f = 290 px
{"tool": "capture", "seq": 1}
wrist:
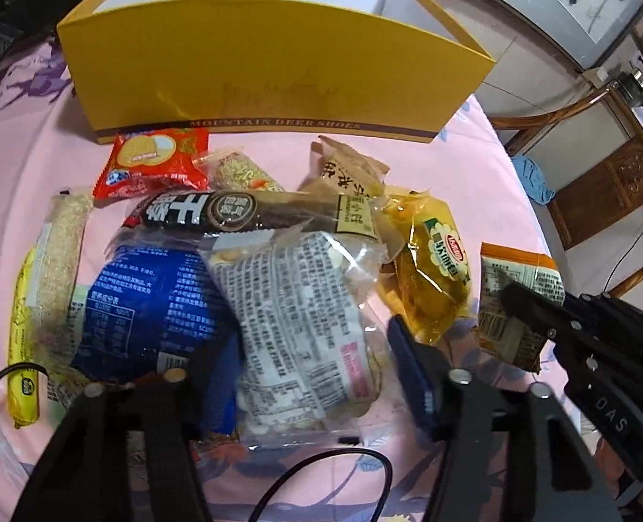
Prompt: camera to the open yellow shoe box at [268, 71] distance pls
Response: 6.4 in.

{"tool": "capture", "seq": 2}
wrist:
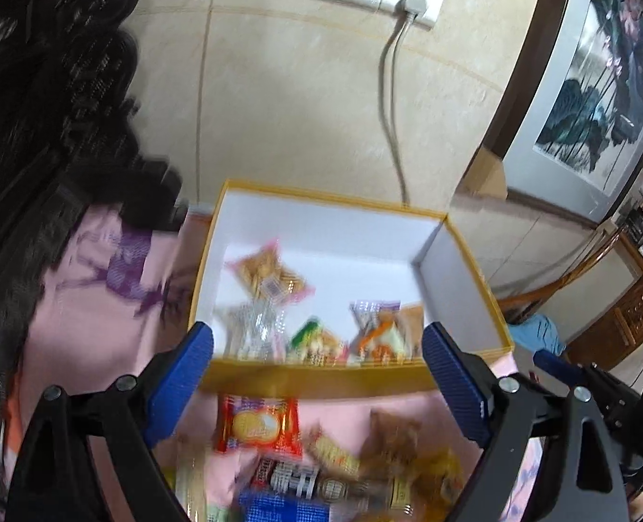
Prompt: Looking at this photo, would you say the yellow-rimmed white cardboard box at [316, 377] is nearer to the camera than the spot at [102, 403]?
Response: Nope.

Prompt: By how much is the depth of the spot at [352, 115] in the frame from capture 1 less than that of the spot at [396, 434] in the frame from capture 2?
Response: 1.6 in.

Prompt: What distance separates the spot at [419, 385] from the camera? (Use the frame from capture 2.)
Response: 11.4 in.

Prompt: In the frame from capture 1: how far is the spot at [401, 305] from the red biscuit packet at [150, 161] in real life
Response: 7.9 in.

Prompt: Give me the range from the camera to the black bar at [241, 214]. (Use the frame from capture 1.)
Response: 5.3 in.

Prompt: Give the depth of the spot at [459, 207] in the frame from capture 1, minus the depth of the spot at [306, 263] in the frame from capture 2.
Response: -7.2 in.

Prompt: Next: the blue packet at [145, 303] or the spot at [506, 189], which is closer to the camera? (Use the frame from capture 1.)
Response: The blue packet at [145, 303].

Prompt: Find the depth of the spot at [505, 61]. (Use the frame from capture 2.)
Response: 12.5 in.

